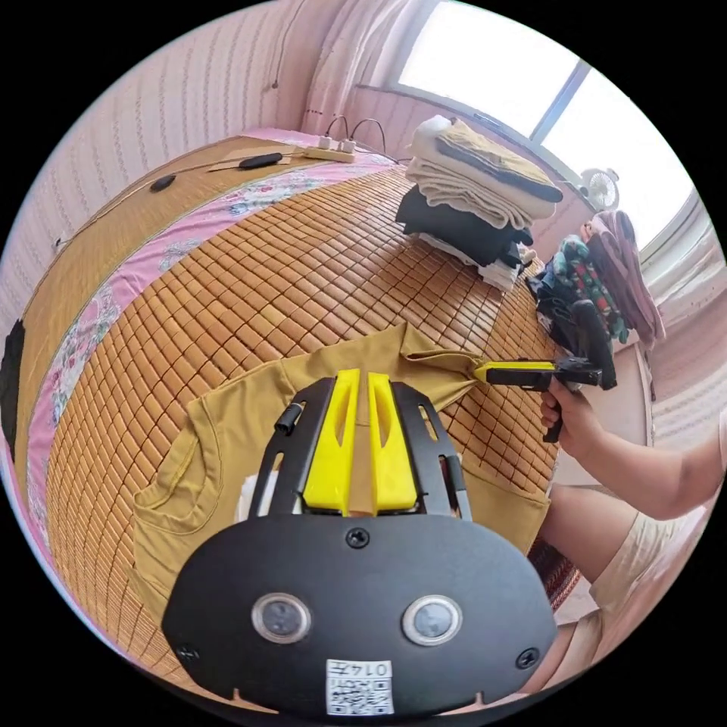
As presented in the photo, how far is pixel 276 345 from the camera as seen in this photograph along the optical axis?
27.8cm

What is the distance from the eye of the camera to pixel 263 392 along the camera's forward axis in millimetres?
251

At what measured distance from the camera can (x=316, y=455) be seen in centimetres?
7.2

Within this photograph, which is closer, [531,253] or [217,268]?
[217,268]

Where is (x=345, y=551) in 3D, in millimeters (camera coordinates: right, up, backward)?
(-6, -46, -42)

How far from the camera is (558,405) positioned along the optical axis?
0.232 metres

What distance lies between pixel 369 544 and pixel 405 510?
0.76 inches

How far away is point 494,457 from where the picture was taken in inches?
11.65

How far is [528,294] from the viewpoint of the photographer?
1.628 feet

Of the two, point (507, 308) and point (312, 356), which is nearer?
point (312, 356)

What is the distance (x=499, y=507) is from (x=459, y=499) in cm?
32.8

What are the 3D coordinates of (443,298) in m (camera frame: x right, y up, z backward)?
(0.147, 0.138, -0.386)

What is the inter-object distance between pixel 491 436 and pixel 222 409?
1.312 ft

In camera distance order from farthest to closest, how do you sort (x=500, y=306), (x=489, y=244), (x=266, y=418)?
1. (x=500, y=306)
2. (x=489, y=244)
3. (x=266, y=418)

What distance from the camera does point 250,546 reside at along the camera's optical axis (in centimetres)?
3.9

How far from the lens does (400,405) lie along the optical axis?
95mm

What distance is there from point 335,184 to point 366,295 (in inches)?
17.44

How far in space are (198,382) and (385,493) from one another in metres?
0.292

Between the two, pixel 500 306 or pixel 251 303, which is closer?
pixel 251 303

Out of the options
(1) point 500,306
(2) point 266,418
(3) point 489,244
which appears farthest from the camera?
(1) point 500,306

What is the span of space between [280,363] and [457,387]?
0.846ft

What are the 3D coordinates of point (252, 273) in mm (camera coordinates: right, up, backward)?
(-196, 165, -310)

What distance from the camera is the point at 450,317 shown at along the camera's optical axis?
1.226ft
